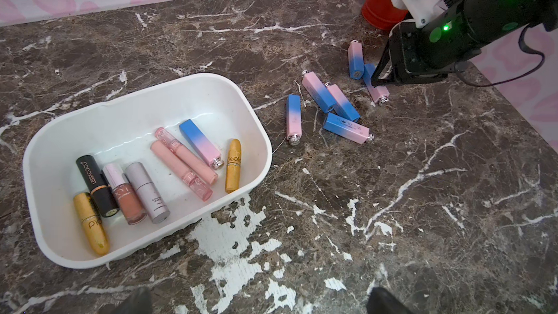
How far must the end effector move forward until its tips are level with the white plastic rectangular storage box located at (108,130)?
21.8 cm.
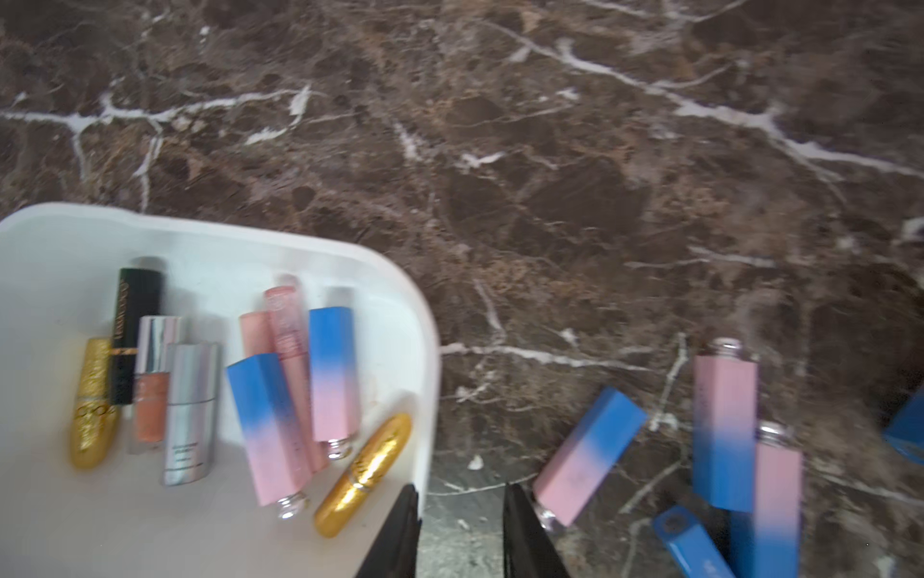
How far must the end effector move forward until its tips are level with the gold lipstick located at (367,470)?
5.6 cm.
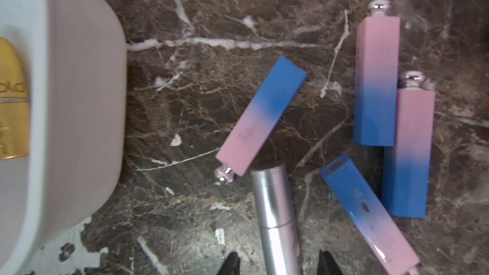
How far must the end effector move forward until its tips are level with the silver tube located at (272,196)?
3.6 cm.
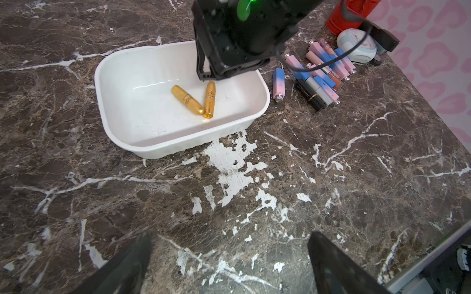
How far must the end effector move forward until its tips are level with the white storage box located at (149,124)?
20.3 cm.
